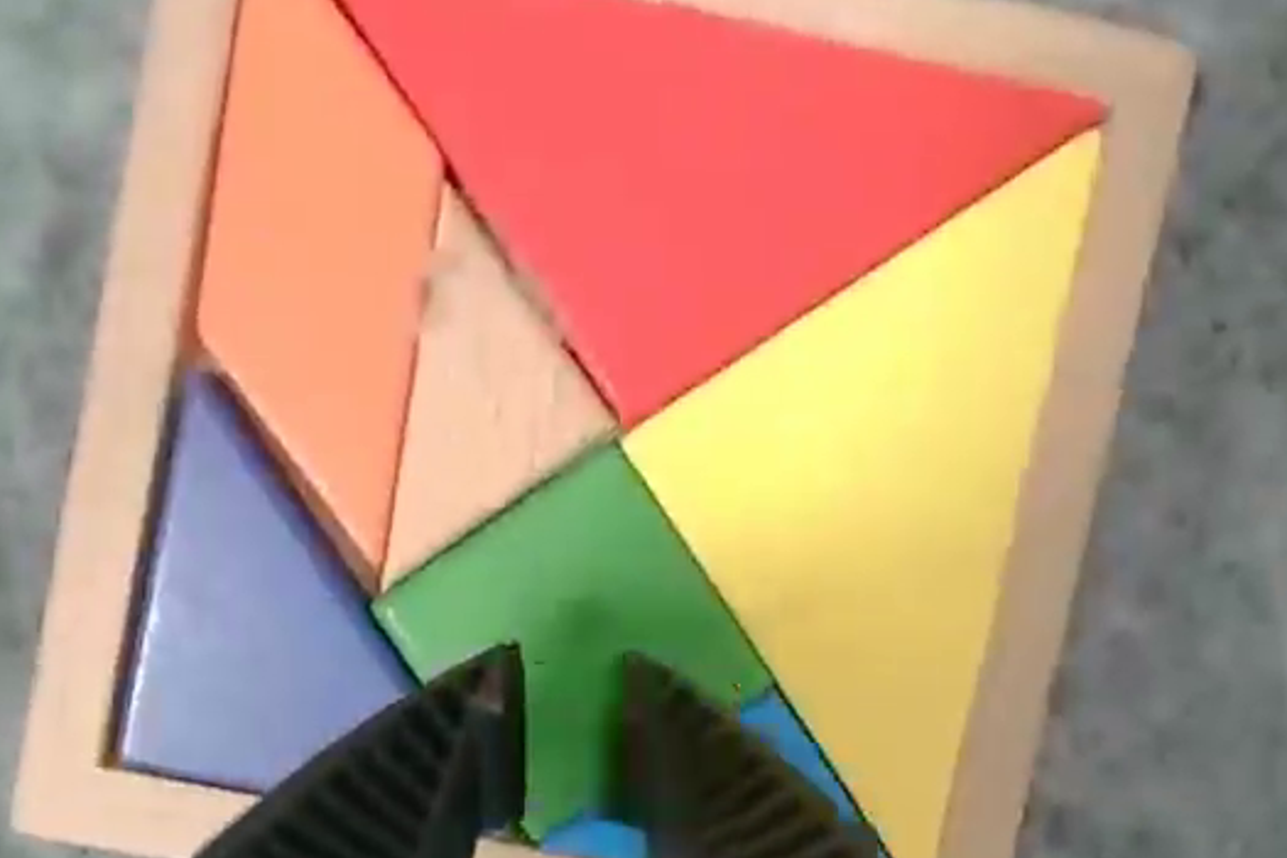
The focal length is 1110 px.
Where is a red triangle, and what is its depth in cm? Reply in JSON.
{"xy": [707, 192], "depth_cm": 13.8}
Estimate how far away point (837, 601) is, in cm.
14.1
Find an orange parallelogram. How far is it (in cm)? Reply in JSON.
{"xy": [302, 263], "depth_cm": 13.9}
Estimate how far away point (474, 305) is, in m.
0.139
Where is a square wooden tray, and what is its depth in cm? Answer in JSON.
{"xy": [1074, 484], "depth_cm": 14.1}
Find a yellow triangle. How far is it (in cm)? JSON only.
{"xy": [903, 535], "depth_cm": 14.0}
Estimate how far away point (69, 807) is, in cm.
14.0
